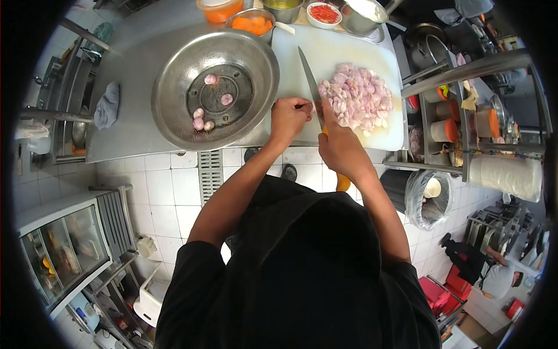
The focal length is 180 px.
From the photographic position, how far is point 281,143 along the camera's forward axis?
33.0 centimetres

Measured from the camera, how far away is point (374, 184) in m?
0.260

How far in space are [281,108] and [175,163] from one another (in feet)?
4.008

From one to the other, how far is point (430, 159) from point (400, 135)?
679mm

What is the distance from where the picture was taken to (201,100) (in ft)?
1.284

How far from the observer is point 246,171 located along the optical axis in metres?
0.326

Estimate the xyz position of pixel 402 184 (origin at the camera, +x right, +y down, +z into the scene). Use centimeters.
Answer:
(92.8, 5.7, 117.9)

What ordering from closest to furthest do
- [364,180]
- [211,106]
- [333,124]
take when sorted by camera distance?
1. [364,180]
2. [333,124]
3. [211,106]

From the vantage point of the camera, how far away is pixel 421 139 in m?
0.972

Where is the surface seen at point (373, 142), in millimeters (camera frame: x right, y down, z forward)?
(234, -92, 419)

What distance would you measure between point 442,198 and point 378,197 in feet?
4.052

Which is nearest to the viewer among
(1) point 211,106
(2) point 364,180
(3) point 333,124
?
(2) point 364,180

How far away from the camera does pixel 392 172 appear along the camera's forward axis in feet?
4.314

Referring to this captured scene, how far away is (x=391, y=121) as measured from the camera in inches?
16.38

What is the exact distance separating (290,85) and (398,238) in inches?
16.30

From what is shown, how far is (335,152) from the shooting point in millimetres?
278

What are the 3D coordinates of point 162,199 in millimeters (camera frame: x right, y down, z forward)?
(-998, 180, 1214)

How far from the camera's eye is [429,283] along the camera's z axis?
4.579 feet

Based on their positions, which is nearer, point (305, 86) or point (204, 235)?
point (204, 235)

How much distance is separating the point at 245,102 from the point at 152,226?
1487 millimetres

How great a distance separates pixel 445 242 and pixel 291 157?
2.269 m
